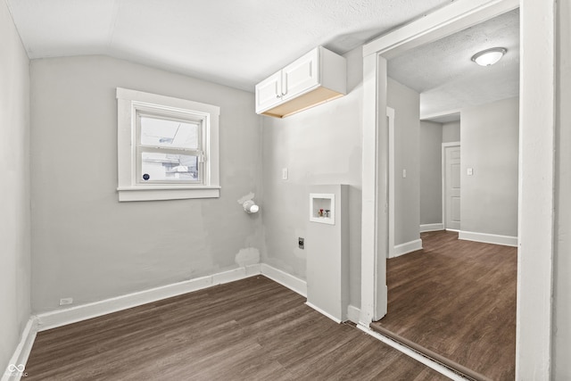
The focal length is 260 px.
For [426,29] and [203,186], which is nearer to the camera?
[426,29]

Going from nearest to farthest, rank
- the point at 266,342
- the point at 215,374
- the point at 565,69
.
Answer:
the point at 565,69
the point at 215,374
the point at 266,342

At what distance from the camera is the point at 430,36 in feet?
5.96

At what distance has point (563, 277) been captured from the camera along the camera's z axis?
1248 mm

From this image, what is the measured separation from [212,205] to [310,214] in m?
1.19

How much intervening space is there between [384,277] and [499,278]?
1918 millimetres

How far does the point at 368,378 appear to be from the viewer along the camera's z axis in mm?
1570

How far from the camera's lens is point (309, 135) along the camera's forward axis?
8.82 ft

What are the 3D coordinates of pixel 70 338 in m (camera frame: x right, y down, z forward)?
(-1.62, 1.12, 1.99)

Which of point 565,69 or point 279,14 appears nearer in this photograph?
point 565,69

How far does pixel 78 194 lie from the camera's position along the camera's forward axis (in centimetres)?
226

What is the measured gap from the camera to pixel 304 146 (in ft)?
9.04

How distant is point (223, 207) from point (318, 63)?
185cm

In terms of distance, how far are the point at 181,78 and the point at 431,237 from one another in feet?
17.3

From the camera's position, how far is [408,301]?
2527 millimetres

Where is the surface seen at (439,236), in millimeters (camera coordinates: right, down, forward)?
(3238, 957, 5555)

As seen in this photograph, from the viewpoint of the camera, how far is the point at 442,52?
2.72 metres

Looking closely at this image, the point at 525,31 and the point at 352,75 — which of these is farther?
the point at 352,75

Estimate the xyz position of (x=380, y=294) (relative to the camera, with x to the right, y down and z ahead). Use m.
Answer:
(0.77, 0.84, 2.14)

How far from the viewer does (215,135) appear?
9.82 feet

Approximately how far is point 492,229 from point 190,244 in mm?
5196

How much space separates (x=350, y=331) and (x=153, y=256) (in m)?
1.95

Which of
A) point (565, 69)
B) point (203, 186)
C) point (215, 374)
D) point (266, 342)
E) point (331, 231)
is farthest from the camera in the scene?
point (203, 186)
